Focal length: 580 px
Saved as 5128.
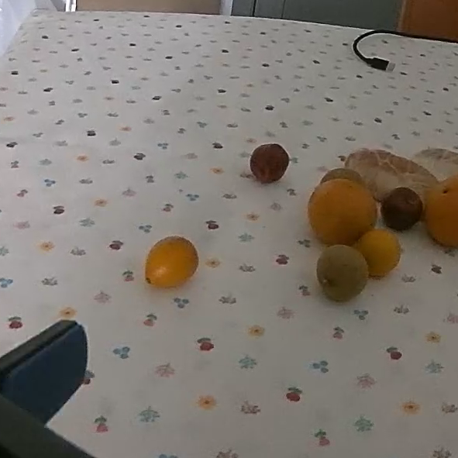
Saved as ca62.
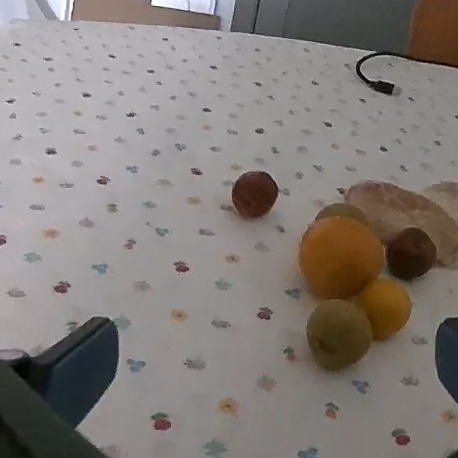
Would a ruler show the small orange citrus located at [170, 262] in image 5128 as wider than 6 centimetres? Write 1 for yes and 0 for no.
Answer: 0
